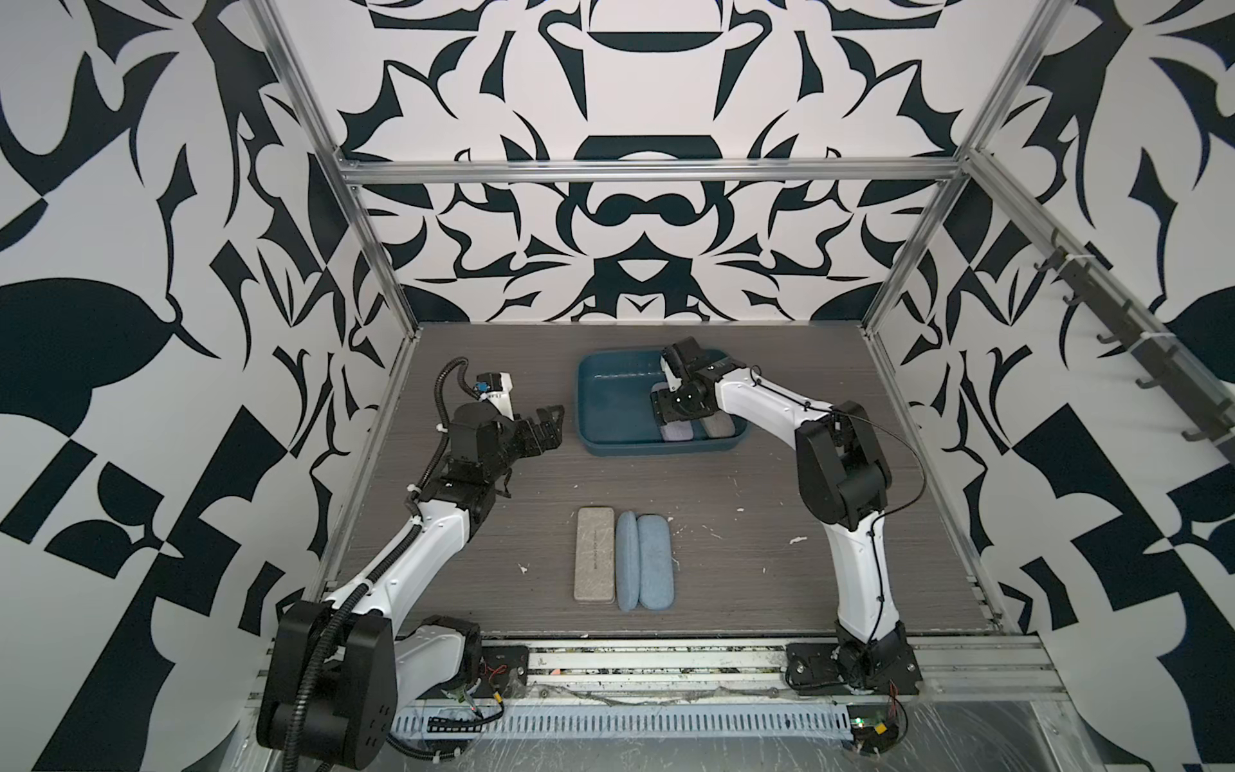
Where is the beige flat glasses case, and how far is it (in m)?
(594, 554), 0.839 m
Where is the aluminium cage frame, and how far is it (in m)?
(735, 165), 0.973 m
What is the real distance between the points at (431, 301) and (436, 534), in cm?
81.1
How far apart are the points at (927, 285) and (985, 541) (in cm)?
53.2
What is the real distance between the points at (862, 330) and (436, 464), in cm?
108.8
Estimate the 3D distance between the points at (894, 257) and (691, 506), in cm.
75.5
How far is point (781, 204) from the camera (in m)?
1.028
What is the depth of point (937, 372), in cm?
102.3
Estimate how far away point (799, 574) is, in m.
0.859
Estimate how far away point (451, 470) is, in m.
0.656
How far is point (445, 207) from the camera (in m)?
1.018
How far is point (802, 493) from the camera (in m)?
0.612
